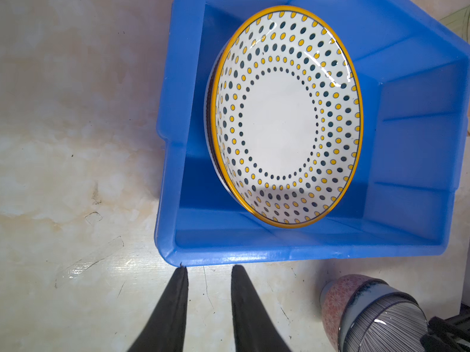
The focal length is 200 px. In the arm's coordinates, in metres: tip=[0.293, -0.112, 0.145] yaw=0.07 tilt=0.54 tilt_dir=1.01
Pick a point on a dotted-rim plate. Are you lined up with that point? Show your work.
Dotted-rim plate: pixel (283, 120)
Going straight down, the gripper lands at: (184, 247)
Offset right in the picture ≈ 0.132 m
Offset up in the picture ≈ 0.097 m
Picture right, in the arm's axes = (cos(yaw), sin(yaw)) = (cos(0.07), sin(0.07)) = (0.998, 0.070)
Picture up, in the arm's axes = (-sin(yaw), cos(yaw)) = (-0.070, 0.998)
Move = offset right × picture right + offset up × picture up = 0.132 × (0.998, 0.070) + 0.097 × (-0.070, 0.998) = (0.125, 0.106) m
Goal = tip + move = (0.293, -0.112) + (0.125, 0.106) = (0.418, -0.006) m
Length of the move = √(0.125² + 0.106²) = 0.164 m
Lined up (within 0.02 m)? 0.164 ≥ 0.02, so no
